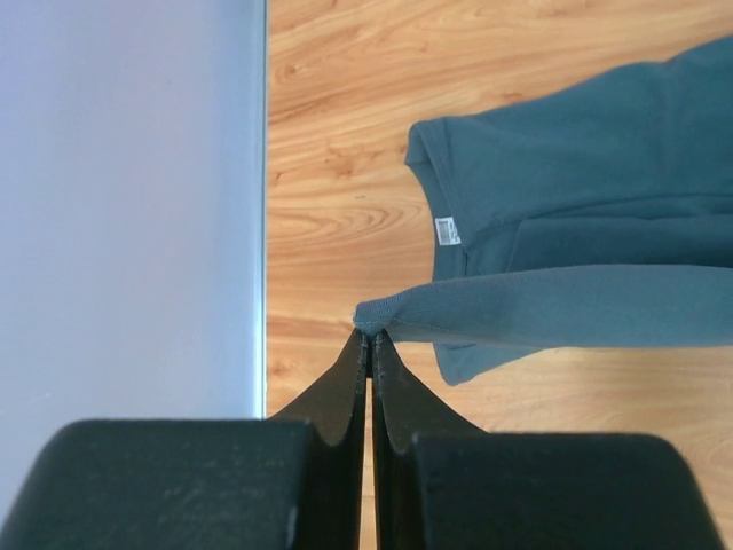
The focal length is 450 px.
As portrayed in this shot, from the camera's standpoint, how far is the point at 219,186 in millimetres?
534

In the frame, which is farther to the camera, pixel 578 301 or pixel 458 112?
pixel 458 112

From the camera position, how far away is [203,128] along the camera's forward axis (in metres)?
0.513

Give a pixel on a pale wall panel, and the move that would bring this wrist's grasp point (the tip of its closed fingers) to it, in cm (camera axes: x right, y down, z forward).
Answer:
(125, 207), offset (-24.1, -8.9, 28.3)

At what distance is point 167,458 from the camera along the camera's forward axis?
0.103 ft

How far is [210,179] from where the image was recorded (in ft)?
1.714

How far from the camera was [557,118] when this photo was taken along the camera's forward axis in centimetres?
37.0

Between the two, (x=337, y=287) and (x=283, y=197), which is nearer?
(x=337, y=287)

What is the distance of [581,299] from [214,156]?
454 mm

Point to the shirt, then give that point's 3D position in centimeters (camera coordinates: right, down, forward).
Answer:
(573,241), at (15.9, -3.0, 35.5)

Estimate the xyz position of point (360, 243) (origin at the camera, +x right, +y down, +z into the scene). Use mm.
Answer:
(-15, -36, 469)

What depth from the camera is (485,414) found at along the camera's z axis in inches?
15.84

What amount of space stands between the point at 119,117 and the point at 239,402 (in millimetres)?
346

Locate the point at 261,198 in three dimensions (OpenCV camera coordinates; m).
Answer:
(-0.136, -0.096, 0.540)

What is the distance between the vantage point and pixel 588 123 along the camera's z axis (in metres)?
0.360

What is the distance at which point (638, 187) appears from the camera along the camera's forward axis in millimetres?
345

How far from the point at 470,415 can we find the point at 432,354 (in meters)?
0.065

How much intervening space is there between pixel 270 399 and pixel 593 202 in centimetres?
39.4

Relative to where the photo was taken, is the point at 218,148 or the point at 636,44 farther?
the point at 218,148
